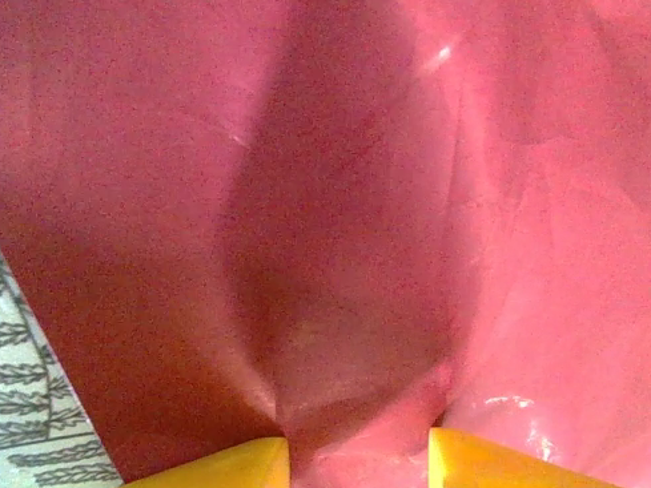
Can you tell if point (617, 250) is closer to the camera than point (495, 87)? True or false?
Answer: False.
Report the depth value at point (438, 177).
Answer: 7.7 centimetres.
How far are point (225, 228) and point (203, 331) from each other?
Answer: 1.5 centimetres.
Where along the depth axis is point (288, 266), counting from the camera?
Answer: 7.3 centimetres.
